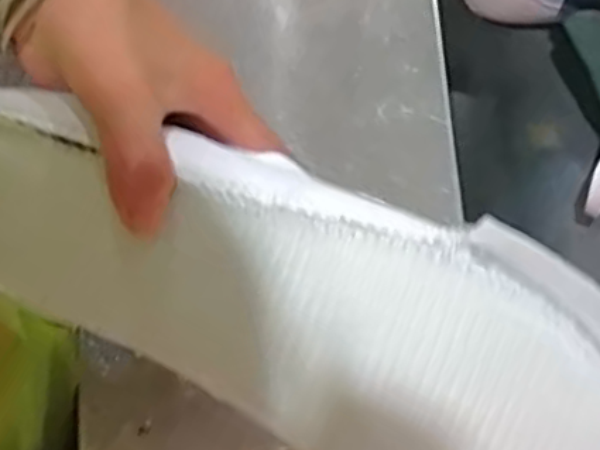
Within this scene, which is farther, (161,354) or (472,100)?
(472,100)

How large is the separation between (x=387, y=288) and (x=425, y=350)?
26 millimetres

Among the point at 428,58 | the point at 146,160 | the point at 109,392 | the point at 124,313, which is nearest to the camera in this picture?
the point at 146,160

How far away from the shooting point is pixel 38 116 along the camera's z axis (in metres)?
0.299

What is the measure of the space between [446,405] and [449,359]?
0.017m

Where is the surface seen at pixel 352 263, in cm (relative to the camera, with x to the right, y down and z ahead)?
(1.8, 1.4, 28.8)

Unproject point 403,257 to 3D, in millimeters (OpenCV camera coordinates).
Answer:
(35, 12, 285)

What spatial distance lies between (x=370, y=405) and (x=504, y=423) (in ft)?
0.154

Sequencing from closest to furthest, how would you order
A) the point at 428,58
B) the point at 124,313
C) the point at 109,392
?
the point at 124,313 < the point at 109,392 < the point at 428,58

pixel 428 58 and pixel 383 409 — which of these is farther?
pixel 428 58

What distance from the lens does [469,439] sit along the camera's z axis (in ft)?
0.953

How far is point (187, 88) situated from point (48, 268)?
8.8 cm

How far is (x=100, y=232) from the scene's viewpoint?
11.87 inches

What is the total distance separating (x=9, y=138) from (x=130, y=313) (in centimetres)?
8.0

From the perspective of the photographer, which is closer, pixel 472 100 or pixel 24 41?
pixel 24 41

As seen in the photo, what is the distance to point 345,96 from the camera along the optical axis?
57.1cm

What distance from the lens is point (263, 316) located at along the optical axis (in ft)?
0.975

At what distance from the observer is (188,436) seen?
45.7 centimetres

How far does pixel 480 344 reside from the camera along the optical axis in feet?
0.939

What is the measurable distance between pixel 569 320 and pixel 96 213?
17.4cm

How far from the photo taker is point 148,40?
0.305 m

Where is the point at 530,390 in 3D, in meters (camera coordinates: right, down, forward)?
(0.080, 0.058, 0.288)

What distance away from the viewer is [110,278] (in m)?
0.304
